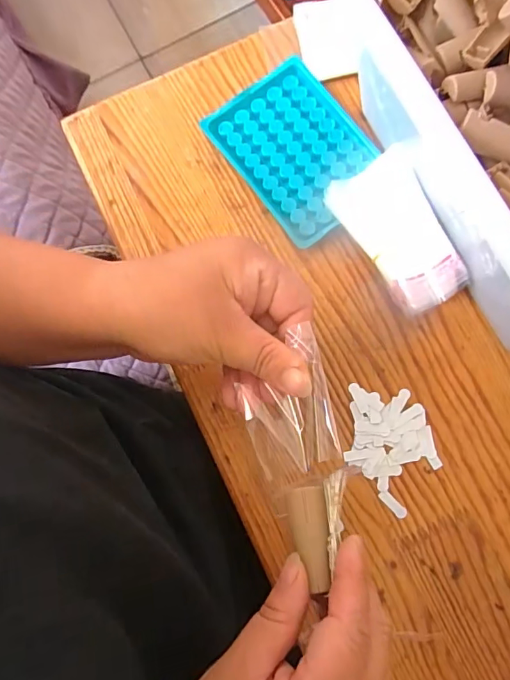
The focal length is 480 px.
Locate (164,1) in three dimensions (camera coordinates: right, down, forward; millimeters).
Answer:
(-182, -723, 1170)

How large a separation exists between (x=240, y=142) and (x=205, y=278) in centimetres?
19.7

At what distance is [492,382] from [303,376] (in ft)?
0.540

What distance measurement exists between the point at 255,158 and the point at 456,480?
0.922 feet

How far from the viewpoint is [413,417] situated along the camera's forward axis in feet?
1.034

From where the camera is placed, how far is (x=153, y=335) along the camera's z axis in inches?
9.48

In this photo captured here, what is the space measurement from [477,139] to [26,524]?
0.287 m

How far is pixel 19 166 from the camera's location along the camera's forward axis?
60.4 cm

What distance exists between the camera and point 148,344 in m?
0.243

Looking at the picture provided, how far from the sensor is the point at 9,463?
0.710 feet

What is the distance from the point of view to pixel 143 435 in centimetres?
36.9

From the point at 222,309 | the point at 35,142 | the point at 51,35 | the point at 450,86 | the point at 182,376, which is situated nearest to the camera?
the point at 222,309

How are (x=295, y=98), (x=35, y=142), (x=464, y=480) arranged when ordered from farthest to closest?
(x=35, y=142), (x=295, y=98), (x=464, y=480)

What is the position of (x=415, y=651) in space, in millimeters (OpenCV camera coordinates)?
(104, 202, 274)

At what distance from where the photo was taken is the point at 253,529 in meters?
0.315

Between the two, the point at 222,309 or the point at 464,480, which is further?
the point at 464,480

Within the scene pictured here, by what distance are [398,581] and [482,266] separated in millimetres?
224

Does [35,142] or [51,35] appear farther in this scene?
[51,35]

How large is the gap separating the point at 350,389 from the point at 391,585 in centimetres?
13.4

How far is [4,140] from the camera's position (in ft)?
1.999

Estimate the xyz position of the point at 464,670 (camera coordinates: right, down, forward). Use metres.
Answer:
(0.135, 0.213, 0.267)

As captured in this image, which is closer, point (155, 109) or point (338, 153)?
point (338, 153)

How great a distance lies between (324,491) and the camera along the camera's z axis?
0.748 ft
